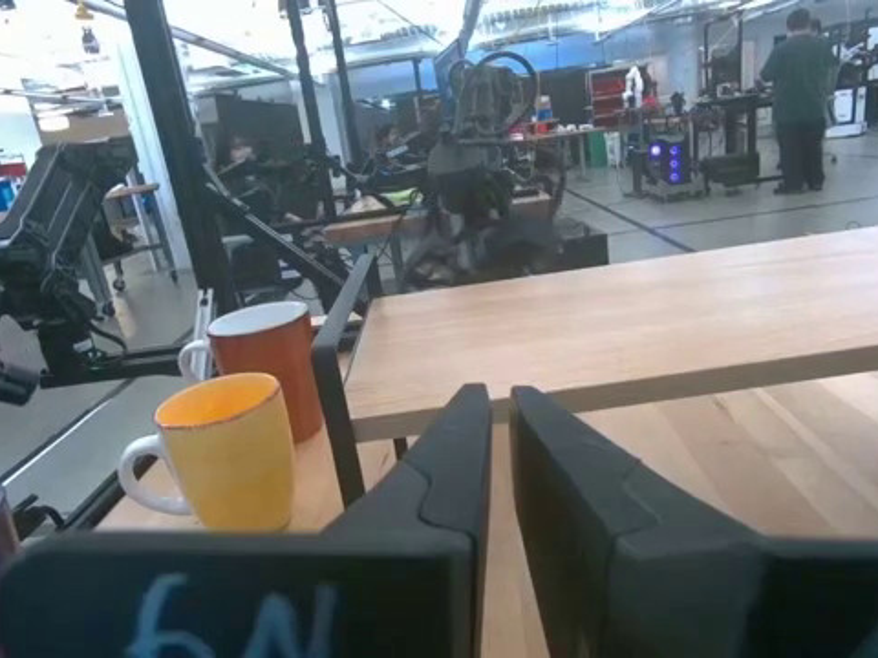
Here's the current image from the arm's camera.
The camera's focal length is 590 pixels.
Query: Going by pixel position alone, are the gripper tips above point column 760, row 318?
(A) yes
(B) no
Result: (B) no
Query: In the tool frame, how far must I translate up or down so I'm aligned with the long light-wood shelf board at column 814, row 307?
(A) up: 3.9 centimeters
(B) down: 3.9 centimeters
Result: (B) down: 3.9 centimeters
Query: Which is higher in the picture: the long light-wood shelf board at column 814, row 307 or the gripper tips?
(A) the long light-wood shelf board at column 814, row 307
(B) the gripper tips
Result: (A) the long light-wood shelf board at column 814, row 307
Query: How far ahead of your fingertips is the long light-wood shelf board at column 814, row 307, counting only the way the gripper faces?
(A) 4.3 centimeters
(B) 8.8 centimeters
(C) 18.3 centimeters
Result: (C) 18.3 centimeters
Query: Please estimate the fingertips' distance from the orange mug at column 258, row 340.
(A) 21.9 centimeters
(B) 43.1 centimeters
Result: (B) 43.1 centimeters
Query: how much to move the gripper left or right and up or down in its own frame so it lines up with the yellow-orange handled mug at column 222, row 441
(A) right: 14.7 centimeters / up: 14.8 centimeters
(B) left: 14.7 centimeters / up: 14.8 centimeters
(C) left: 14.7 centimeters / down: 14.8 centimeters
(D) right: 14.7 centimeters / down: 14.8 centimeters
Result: (C) left: 14.7 centimeters / down: 14.8 centimeters
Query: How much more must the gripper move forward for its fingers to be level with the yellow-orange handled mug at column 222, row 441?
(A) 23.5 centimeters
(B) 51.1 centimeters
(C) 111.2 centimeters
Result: (A) 23.5 centimeters
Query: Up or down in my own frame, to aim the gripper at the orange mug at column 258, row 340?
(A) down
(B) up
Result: (A) down
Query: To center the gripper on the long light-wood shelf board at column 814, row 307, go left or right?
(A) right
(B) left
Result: (A) right
